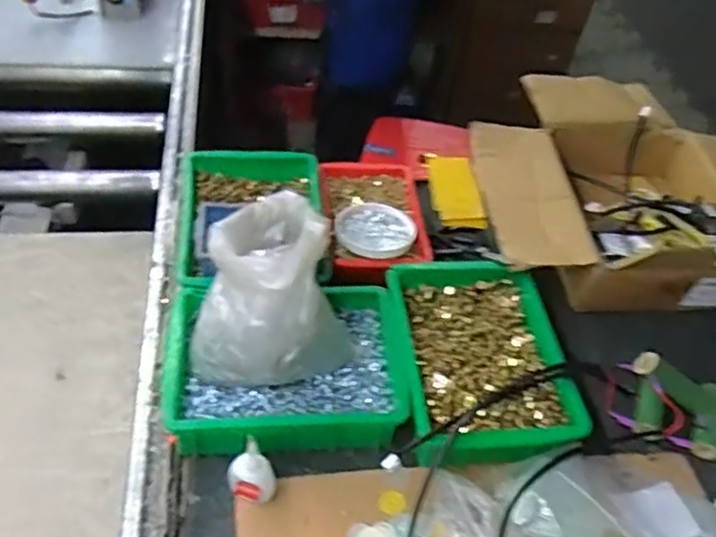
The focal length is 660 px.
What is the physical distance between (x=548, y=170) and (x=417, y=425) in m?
0.433

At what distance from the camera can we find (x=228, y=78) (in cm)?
209.2

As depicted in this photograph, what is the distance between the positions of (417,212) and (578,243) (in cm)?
21.1

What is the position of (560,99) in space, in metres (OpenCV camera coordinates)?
(0.315, -0.262, 1.033)

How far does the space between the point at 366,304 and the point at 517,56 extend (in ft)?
5.013

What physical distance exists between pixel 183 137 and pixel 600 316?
0.684m

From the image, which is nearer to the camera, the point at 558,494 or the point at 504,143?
the point at 558,494

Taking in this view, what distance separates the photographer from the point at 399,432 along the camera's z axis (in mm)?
686

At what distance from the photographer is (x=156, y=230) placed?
91.2 centimetres

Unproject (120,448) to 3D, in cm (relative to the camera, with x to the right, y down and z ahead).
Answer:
(-25.0, 18.9, 69.9)

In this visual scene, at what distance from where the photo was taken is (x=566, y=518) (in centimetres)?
65.4

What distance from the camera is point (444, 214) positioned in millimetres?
982

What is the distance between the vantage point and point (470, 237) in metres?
0.922

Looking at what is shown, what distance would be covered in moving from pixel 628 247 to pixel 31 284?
75.3 centimetres

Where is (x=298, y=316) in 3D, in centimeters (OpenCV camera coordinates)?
(-5.9, 4.8, 65.7)

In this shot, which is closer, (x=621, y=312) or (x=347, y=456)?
(x=347, y=456)

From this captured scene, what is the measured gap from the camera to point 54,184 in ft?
3.292

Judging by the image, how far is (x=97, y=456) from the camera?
2.272 ft

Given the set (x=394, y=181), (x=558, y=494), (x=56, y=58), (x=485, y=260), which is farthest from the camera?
(x=56, y=58)

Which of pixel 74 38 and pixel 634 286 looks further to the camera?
pixel 74 38

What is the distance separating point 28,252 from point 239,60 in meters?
1.391

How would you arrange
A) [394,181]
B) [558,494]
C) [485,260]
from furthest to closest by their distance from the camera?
[394,181]
[485,260]
[558,494]

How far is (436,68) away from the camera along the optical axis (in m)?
2.429
